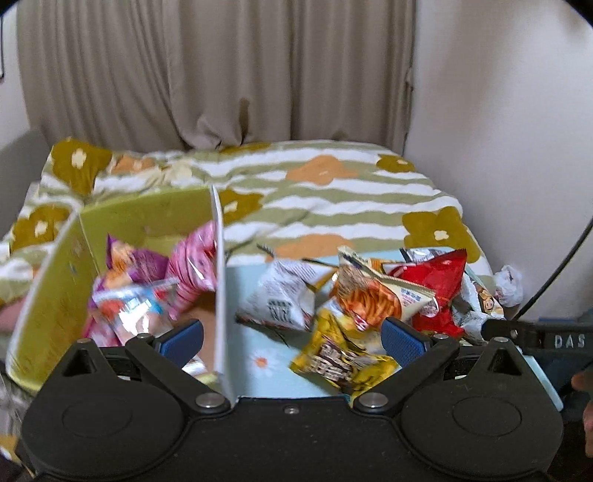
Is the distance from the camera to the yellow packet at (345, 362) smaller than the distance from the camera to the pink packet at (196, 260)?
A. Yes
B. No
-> A
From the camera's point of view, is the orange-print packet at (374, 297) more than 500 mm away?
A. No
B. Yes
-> A
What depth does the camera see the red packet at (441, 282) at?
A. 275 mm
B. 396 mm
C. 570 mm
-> A
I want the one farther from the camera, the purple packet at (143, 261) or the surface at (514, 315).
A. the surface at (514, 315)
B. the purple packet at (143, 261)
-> A
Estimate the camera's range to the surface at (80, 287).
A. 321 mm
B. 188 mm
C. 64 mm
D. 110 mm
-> A
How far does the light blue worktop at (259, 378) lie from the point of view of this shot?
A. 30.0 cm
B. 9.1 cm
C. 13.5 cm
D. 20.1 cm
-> A
